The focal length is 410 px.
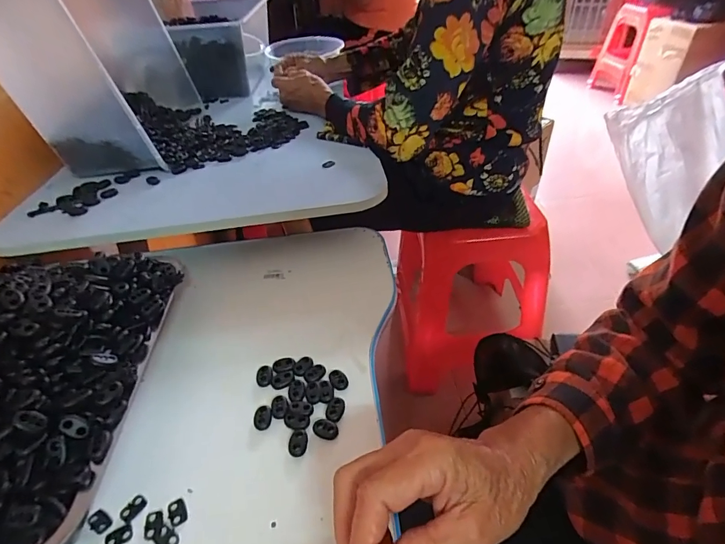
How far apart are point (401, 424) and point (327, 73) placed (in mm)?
877

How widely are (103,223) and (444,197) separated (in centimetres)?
54.4

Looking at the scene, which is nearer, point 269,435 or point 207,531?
point 207,531

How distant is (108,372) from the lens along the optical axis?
331mm

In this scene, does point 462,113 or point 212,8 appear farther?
point 212,8

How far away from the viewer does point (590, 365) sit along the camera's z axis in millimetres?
332

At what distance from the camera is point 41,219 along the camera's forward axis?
0.515 meters

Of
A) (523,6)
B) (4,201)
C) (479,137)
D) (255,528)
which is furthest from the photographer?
(479,137)

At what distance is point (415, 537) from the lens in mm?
226

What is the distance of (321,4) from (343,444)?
7.795ft

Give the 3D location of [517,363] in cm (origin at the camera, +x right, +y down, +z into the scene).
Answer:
(27.7, 16.3, 73.7)

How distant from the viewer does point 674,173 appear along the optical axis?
133.6 cm

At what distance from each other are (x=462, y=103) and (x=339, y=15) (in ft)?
6.343

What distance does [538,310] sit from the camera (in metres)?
0.971

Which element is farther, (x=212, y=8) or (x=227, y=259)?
(x=212, y=8)

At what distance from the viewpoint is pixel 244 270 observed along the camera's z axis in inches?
20.54

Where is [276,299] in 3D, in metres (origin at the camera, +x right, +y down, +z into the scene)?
(-0.100, 0.032, 0.484)

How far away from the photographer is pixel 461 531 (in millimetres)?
222

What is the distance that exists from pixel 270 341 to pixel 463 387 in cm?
77.5

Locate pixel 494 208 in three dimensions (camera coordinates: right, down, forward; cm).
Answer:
(26.6, -12.8, 82.9)

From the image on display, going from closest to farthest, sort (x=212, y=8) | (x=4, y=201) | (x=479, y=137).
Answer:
(x=4, y=201)
(x=479, y=137)
(x=212, y=8)

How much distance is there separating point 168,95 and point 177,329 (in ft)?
1.910

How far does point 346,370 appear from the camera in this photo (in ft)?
1.280
